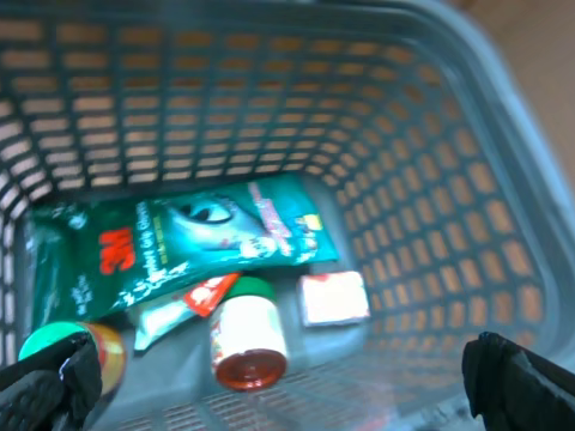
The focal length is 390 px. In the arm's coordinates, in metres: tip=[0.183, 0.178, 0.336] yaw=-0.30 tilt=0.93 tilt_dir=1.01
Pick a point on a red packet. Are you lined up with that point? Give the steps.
Red packet: at (203, 299)
Going straight down, the gripper lands at: (179, 382)
Error right in the image ~ 0.007 m
Error up in the image ~ 0.065 m
Image right, in the arm's axes = (cos(yaw), sin(yaw)) = (cos(-0.30), sin(-0.30)) = (0.955, -0.296)
Image up, in the arm's axes = (-sin(yaw), cos(yaw)) = (0.296, 0.955)
Move = error right * image right + error up * image up = 0.007 * (0.955, -0.296) + 0.065 * (0.296, 0.955) = (0.026, 0.060) m
Goal = tip + move = (0.183, 0.178) + (0.026, 0.060) = (0.209, 0.238) m
Distance to move = sqrt(0.026**2 + 0.060**2) = 0.065 m
Lined up (within 0.02 m)? 0.065 >= 0.02, so no
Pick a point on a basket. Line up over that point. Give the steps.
Basket: at (79, 99)
Going straight down, the gripper lands at: (179, 382)
Error right in the image ~ -0.108 m
Error up in the image ~ 0.195 m
Image right, in the arm's axes = (cos(yaw), sin(yaw)) = (cos(-0.30), sin(-0.30)) = (0.955, -0.296)
Image up, in the arm's axes = (-sin(yaw), cos(yaw)) = (0.296, 0.955)
Move = error right * image right + error up * image up = -0.108 * (0.955, -0.296) + 0.195 * (0.296, 0.955) = (-0.045, 0.218) m
Goal = tip + move = (0.183, 0.178) + (-0.045, 0.218) = (0.138, 0.396) m
Distance to move = sqrt((-0.045)**2 + 0.218**2) = 0.223 m
Lined up to begin with (within 0.02 m)? 0.223 >= 0.02, so no
